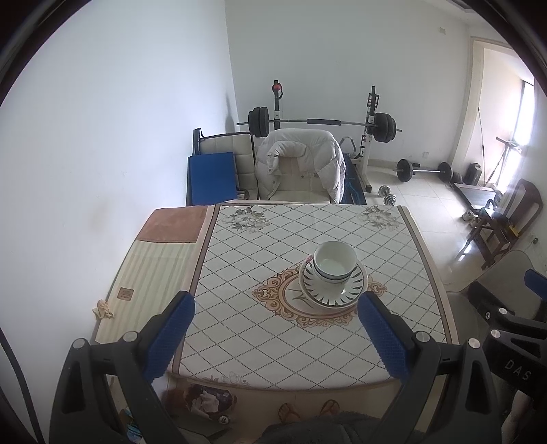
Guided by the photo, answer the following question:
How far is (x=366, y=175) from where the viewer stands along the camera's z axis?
7.385ft

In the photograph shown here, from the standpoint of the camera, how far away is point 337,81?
1731 mm

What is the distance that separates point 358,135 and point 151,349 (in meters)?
2.523

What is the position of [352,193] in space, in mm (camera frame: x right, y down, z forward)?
(708, -350, 1786)

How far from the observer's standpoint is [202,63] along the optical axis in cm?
110.0

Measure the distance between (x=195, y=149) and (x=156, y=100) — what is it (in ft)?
1.658

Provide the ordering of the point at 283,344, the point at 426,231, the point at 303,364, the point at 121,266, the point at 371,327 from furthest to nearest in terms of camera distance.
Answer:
the point at 426,231 > the point at 121,266 > the point at 283,344 > the point at 303,364 > the point at 371,327

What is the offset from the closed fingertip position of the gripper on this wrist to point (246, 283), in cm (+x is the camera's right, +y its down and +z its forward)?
(-8.4, 11.8, 48.0)

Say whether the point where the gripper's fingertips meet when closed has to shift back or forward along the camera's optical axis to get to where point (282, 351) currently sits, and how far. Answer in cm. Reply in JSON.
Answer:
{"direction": "forward", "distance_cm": 33.2}

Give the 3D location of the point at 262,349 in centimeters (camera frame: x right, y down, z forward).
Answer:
(-3.1, 29.7, 46.9)

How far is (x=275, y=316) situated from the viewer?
0.534 m

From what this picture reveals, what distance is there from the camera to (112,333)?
47.4cm

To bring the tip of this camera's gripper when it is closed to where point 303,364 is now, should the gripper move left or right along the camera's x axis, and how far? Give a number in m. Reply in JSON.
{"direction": "right", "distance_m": 0.072}

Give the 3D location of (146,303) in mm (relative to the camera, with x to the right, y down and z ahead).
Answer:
(-416, 233, 564)

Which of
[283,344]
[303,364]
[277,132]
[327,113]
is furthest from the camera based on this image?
[327,113]

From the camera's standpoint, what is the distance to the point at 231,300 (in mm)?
572

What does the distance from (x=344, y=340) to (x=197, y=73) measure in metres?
1.651

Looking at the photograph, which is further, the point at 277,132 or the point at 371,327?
the point at 277,132

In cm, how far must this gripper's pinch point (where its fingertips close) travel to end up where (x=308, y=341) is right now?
43.1

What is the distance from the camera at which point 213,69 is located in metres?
1.294

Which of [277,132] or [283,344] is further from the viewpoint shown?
[277,132]

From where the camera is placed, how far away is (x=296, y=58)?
159.7cm

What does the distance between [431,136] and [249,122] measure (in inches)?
90.16

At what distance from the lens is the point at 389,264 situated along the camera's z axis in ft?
2.014

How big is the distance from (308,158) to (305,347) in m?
1.060

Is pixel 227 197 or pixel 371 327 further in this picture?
pixel 227 197

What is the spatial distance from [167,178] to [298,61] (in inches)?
71.14
